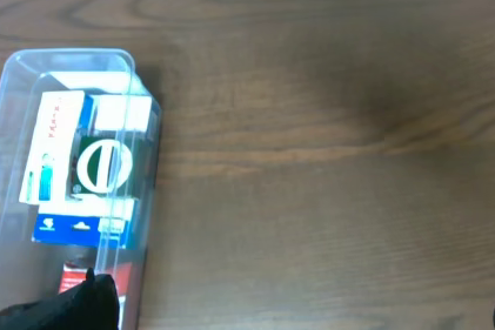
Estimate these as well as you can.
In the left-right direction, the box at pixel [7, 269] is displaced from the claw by 283mm to the left.
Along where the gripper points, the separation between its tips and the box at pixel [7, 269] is 211mm.
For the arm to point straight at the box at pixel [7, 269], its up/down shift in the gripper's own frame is 164mm down.
